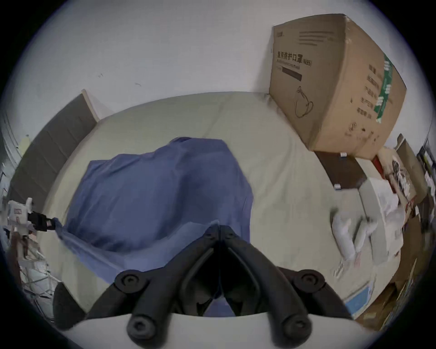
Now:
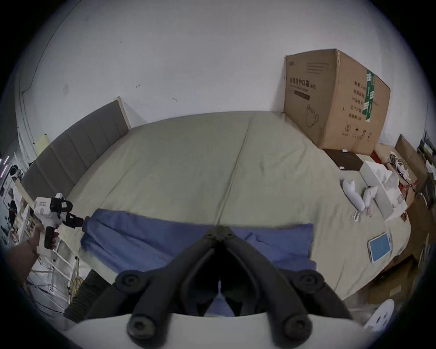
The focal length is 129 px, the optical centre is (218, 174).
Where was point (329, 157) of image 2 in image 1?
[321, 166]
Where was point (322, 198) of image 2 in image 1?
[296, 244]
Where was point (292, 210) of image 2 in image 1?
hidden
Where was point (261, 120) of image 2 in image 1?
[236, 105]
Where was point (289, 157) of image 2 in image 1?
[260, 169]
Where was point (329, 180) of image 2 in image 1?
[315, 209]
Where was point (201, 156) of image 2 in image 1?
[142, 166]
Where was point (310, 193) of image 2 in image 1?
[278, 238]
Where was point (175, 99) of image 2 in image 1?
[138, 84]
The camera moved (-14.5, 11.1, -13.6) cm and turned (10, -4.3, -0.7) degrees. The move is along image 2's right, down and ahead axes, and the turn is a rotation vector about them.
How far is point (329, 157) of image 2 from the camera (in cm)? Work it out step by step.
Match in image 1: (321, 166)
Lens distortion: too large to triangulate
Depth ≈ 44.5 cm
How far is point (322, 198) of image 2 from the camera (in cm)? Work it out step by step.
Match in image 1: (296, 244)
Lens distortion: too large to triangulate
Depth ≈ 30.8 cm
